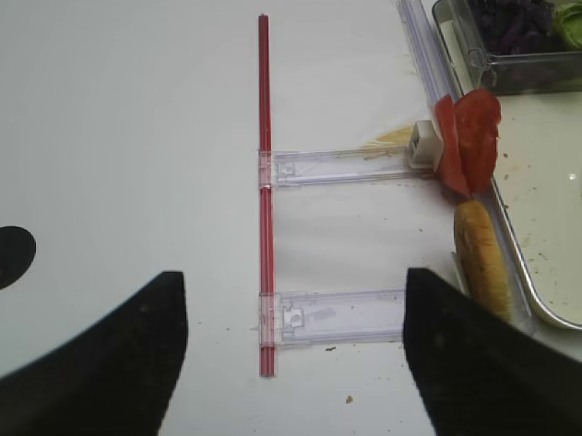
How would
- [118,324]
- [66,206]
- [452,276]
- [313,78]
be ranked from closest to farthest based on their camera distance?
[118,324]
[452,276]
[66,206]
[313,78]

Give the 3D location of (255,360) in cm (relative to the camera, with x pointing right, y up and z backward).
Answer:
(-2.5, -10.0, -32.4)

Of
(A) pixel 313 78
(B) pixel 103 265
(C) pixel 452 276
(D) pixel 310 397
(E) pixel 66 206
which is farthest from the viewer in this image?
(A) pixel 313 78

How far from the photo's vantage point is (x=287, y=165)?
408mm

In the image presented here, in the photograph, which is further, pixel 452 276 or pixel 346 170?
pixel 346 170

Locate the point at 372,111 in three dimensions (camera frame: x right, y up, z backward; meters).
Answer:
(0.079, 0.103, -0.434)

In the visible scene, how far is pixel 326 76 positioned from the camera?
46.2cm

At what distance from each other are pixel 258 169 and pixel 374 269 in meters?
0.138

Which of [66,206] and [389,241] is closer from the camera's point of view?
[389,241]

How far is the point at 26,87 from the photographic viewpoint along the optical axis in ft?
1.574

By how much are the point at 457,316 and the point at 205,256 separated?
29.5 cm

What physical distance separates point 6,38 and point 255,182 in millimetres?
370

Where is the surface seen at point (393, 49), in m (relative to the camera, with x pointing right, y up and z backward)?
(0.109, 0.180, -0.477)

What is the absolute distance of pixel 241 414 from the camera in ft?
1.007

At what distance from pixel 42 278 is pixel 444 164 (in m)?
0.332

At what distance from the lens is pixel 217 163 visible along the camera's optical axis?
41.4 cm

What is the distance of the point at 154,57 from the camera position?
49.2 centimetres

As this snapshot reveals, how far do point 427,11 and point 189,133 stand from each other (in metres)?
0.303

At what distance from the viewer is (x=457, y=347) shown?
89 mm

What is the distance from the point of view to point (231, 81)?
0.467 metres

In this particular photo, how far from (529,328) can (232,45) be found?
39.5cm

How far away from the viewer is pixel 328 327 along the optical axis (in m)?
0.332

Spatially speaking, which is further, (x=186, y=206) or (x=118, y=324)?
(x=186, y=206)
